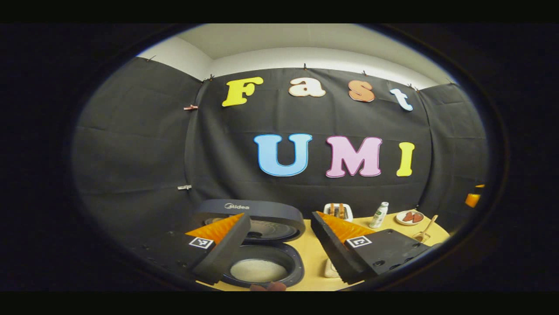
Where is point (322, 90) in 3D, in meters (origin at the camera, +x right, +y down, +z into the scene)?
(0.259, -0.468, 0.737)

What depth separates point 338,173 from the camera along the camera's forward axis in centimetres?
74.2

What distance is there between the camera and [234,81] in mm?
790

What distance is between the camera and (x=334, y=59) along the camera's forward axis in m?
0.778

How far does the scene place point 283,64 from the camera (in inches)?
32.42

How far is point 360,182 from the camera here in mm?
735

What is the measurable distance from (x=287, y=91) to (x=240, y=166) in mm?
597

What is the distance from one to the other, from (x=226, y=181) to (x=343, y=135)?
77.5cm

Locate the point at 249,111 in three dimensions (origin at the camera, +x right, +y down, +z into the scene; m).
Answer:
(-0.189, -0.320, 0.796)

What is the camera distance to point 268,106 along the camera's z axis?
786 mm

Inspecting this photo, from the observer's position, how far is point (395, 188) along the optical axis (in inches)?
25.23

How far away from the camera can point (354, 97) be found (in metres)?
0.717

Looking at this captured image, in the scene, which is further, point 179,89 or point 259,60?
point 259,60

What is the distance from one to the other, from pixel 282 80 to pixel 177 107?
74.4cm

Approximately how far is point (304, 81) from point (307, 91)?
87 mm

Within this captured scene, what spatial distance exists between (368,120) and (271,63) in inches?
33.04

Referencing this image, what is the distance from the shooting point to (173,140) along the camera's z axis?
0.712 m

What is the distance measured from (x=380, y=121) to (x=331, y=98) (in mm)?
368

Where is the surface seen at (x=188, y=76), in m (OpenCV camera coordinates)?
(-0.709, -0.708, 0.717)
